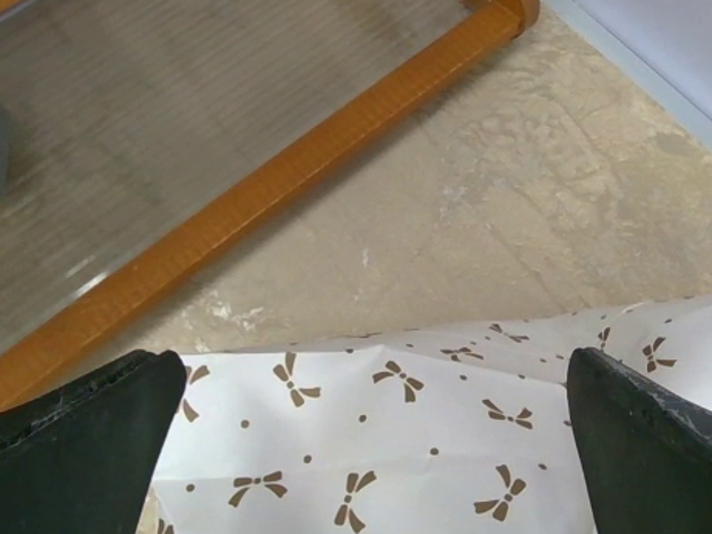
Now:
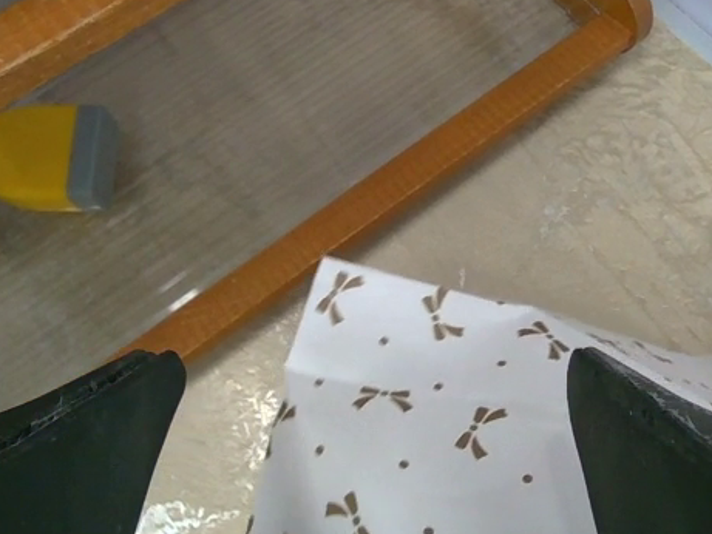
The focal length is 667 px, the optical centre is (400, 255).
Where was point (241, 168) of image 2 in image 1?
[141, 156]
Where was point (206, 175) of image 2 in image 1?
[104, 163]
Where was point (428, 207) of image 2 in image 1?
[330, 190]
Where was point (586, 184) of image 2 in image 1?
[482, 164]
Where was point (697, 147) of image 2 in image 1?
[585, 127]
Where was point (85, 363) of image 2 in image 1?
out of view
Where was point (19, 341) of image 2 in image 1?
out of view
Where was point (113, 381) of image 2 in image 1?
on the gripper
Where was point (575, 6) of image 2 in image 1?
out of view
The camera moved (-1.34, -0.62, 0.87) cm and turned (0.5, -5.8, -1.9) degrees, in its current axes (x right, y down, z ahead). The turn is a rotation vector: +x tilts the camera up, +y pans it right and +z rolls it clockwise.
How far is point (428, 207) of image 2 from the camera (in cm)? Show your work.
Same point in image 1: (330, 190)
Lens distortion: small
With the camera's turn undone = (330, 190) rotated by (-0.5, 5.8, 1.9) degrees = (400, 195)
Disparity in x = 400 - 428 = -28 px
Pixels from centre = 400 - 400 = 0 px
Depth = (focal length · move right - pixels from centre · move ahead) / disparity = (667 · (-1.34) - 0 · 0.87) / (-28) = (-893.78 - 0) / (-28) = -893.78 / (-28) = 31.9 cm
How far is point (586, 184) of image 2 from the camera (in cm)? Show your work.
Same point in image 1: (482, 164)
Lens distortion: small
With the camera's turn undone = (482, 164) rotated by (-0.5, 5.8, 1.9) degrees = (554, 172)
Disparity in x = 554 - 586 = -32 px
Pixels from centre = 554 - 400 = 154 px
Depth = (focal length · move right - pixels from centre · move ahead) / disparity = (667 · (-1.34) - 154 · 0.87) / (-32) = (-893.78 - 133.98) / (-32) = -1027.76 / (-32) = 32.1 cm
